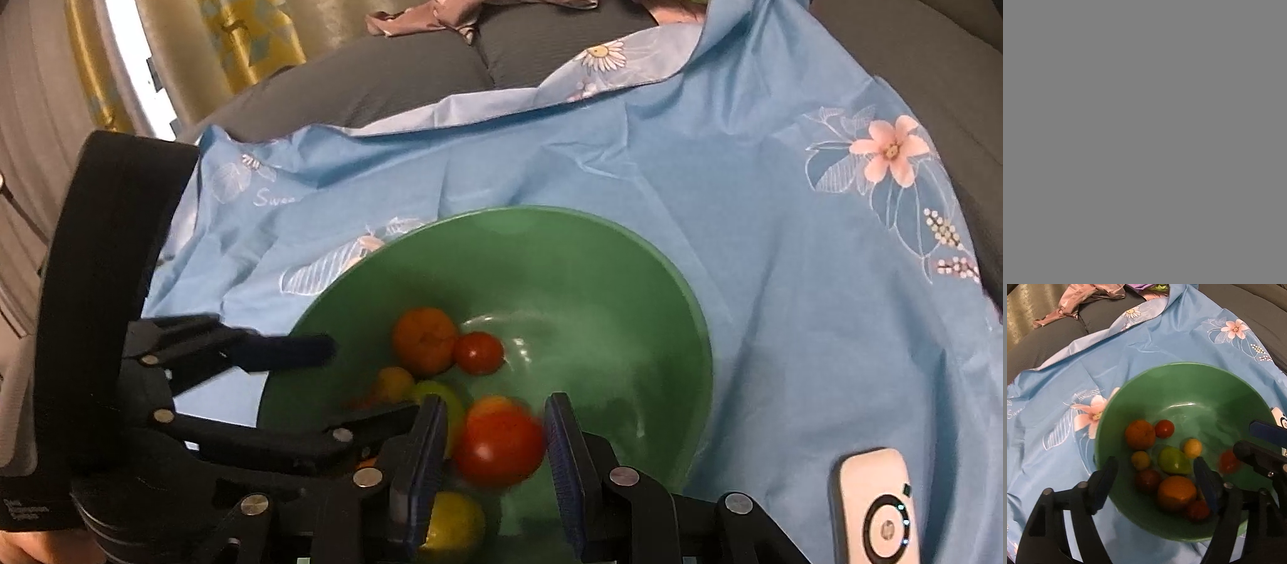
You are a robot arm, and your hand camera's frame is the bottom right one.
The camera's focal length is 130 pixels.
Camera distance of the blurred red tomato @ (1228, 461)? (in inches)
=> 5 in
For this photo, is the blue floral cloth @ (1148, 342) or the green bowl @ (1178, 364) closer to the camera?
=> the green bowl
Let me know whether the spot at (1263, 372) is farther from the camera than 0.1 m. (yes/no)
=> yes
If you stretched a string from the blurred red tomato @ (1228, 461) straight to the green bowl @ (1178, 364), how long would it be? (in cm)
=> 14 cm
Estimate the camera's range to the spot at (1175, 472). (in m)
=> 0.15 m
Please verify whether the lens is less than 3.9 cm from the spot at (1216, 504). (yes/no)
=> no
